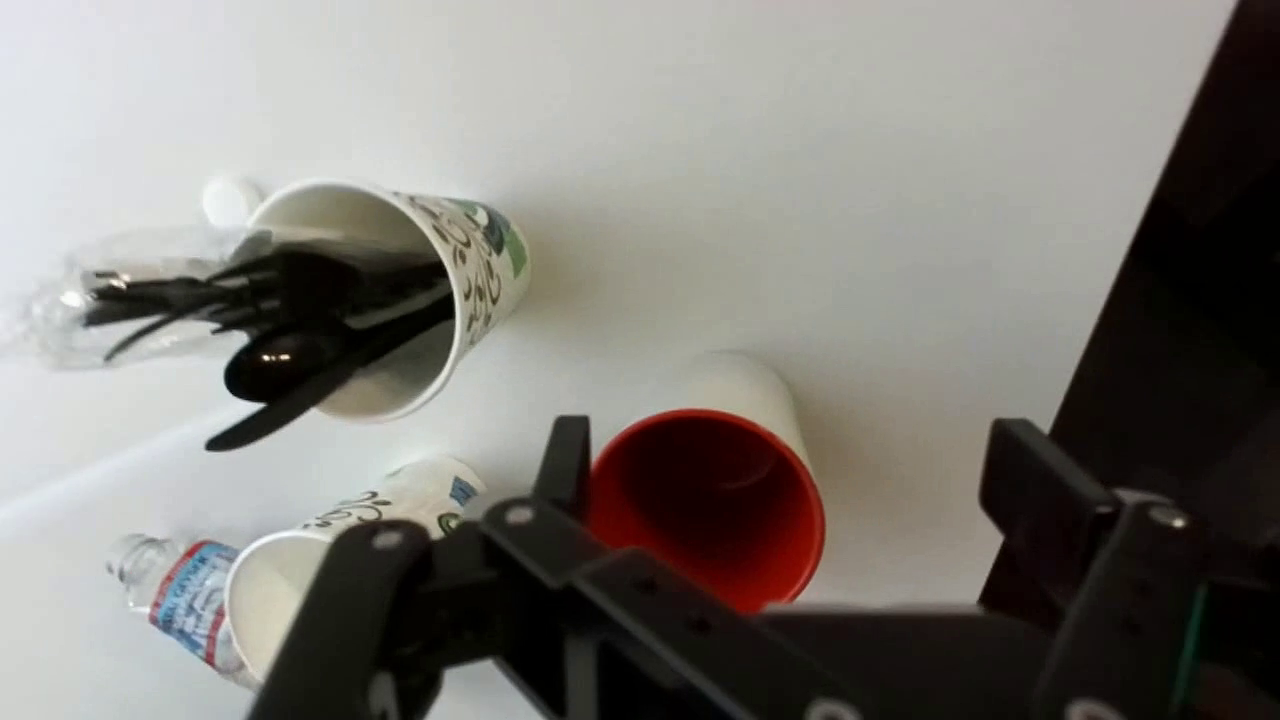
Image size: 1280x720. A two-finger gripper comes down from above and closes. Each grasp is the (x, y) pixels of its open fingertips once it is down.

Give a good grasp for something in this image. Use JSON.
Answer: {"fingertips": [[123, 227], [305, 435]]}

